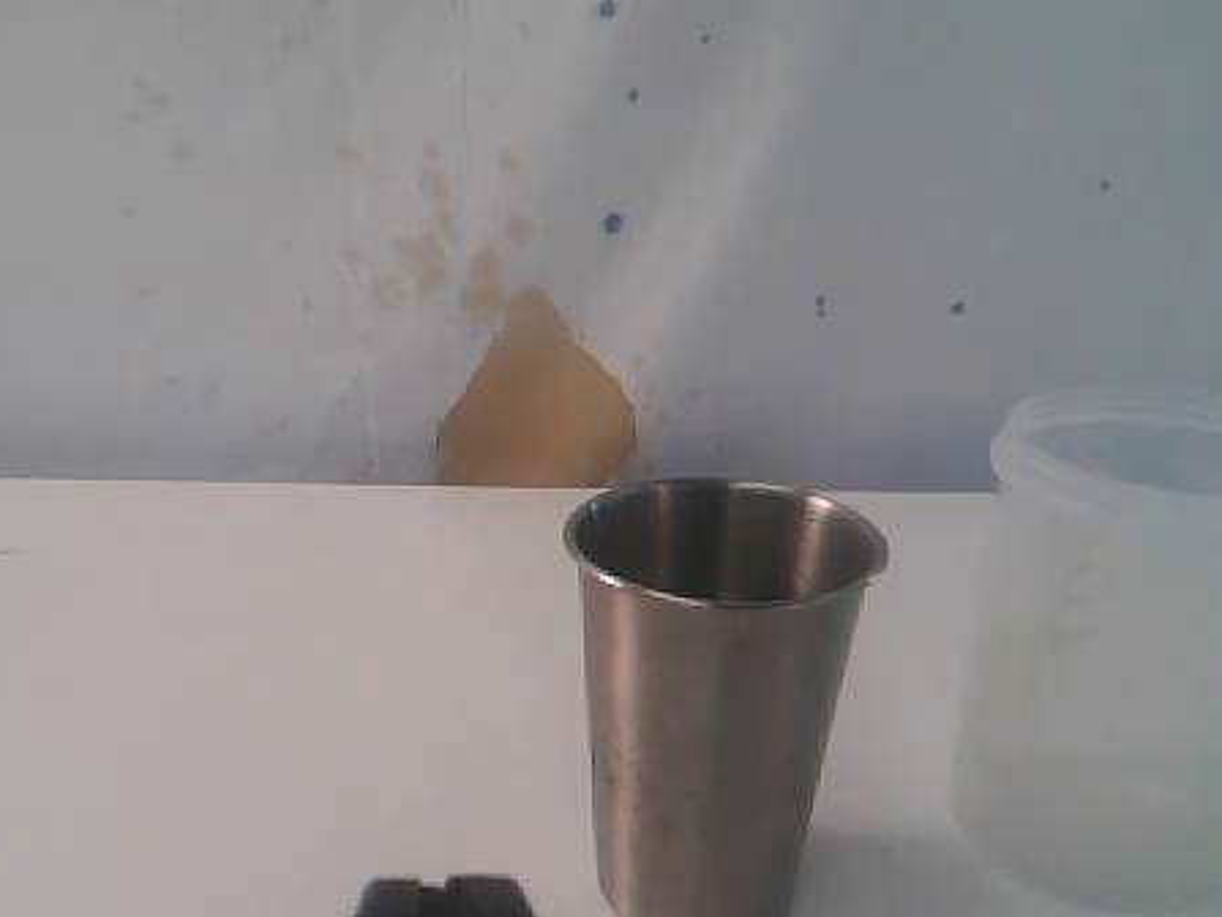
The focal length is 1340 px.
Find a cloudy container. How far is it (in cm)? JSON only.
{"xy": [1130, 645], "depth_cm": 37.2}
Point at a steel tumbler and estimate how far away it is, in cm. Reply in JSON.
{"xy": [724, 713], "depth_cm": 35.4}
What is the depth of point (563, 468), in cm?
75.0
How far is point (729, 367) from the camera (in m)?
0.721
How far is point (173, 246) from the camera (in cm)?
69.8
